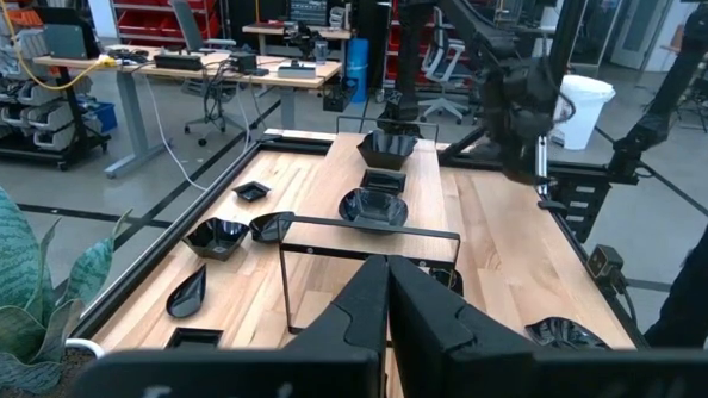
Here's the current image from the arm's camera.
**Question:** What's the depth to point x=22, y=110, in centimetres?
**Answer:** 258.9 centimetres

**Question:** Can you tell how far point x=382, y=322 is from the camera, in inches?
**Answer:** 2.7 inches

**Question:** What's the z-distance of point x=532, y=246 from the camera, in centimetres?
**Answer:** 73.0 centimetres

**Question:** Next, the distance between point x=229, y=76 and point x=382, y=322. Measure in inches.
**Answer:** 92.2 inches

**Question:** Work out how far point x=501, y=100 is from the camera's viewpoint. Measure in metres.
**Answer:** 0.721 metres

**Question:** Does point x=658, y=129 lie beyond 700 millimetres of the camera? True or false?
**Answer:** True

